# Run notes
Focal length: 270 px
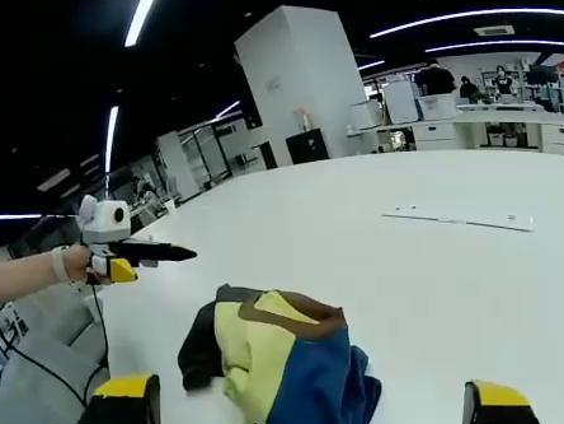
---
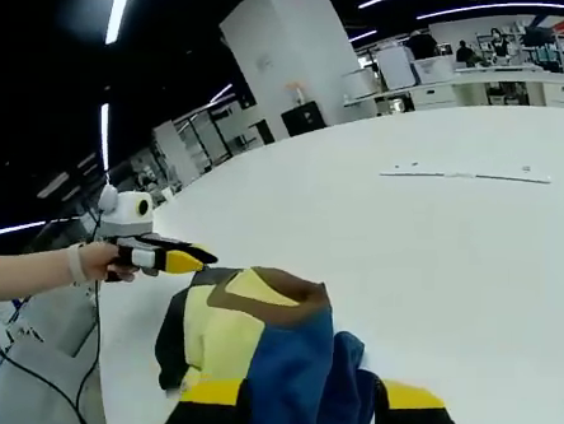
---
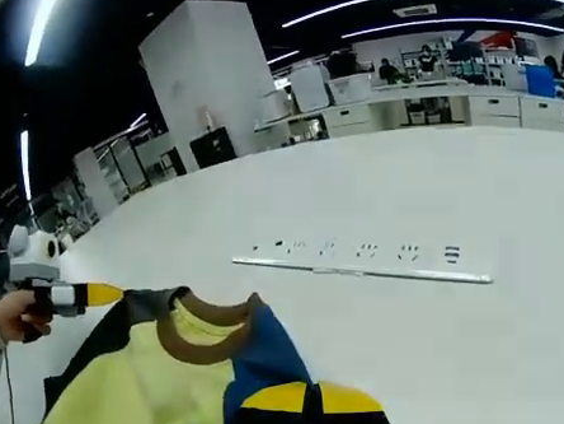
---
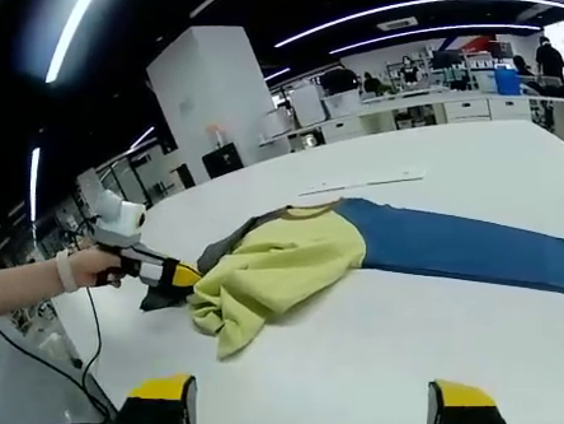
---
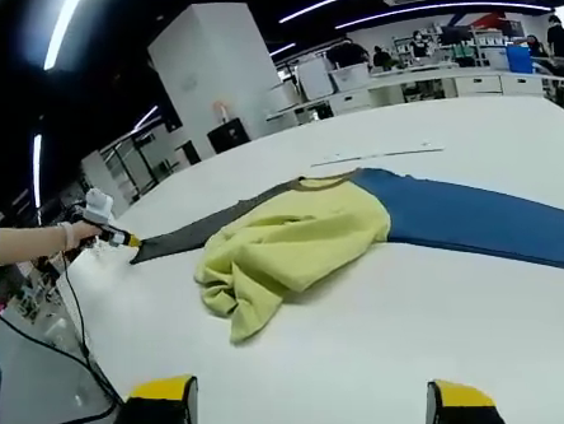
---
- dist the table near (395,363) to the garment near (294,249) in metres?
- 0.16 metres
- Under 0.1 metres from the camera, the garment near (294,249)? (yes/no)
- no
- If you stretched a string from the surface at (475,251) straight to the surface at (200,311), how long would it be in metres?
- 0.31 metres
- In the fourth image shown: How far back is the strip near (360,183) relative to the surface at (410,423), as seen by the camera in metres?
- 0.45 metres
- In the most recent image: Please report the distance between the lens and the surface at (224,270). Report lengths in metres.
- 0.30 metres
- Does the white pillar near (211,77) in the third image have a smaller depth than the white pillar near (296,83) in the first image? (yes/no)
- yes
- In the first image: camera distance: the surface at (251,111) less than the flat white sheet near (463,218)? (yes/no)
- no
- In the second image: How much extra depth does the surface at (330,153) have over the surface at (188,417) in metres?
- 0.67 metres
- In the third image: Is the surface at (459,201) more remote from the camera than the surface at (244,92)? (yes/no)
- no
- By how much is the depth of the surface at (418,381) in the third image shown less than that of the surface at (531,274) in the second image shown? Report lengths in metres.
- 0.02 metres
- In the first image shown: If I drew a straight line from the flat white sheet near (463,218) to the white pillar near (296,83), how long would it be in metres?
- 2.87 metres
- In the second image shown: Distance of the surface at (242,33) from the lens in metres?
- 2.85 metres
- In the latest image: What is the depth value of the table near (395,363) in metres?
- 0.15 metres
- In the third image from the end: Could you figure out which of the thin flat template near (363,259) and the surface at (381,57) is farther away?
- the surface at (381,57)
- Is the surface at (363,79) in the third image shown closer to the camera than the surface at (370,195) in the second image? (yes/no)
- no
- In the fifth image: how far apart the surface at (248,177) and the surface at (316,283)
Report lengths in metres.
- 0.53 metres
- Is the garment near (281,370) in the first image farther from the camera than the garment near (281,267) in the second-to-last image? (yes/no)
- no
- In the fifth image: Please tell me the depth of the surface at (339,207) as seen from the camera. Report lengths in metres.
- 0.36 metres
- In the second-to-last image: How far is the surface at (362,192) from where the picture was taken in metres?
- 0.51 metres
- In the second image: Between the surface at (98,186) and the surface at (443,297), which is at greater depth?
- the surface at (98,186)
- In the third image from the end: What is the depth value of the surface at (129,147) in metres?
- 4.97 metres
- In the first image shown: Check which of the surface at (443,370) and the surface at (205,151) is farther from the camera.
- the surface at (205,151)
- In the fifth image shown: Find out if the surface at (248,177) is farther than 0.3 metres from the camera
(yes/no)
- yes
